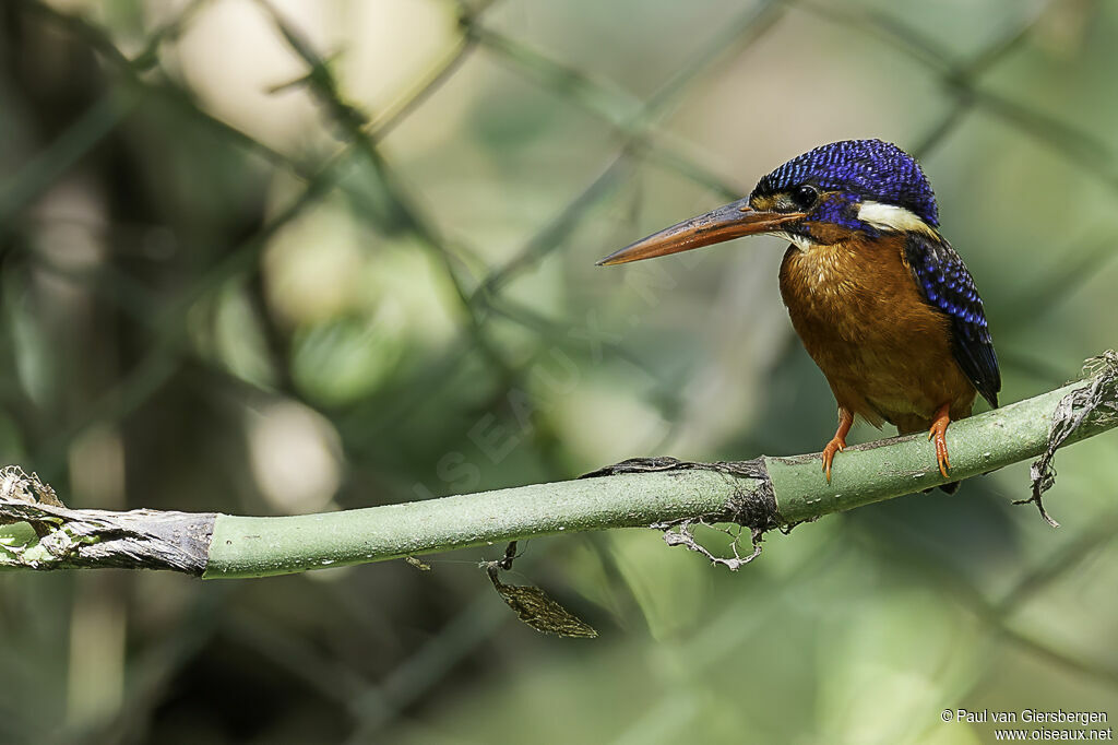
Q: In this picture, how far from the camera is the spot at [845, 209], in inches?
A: 13.2 in or so.
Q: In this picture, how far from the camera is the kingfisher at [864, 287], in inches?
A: 13.4 in or so.
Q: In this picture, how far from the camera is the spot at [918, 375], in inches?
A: 14.0 in or so.
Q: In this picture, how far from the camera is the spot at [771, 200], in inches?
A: 13.0 in or so.
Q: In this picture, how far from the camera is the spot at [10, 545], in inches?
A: 11.0 in or so.
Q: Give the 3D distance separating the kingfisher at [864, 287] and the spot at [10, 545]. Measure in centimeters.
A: About 17.7 cm apart.
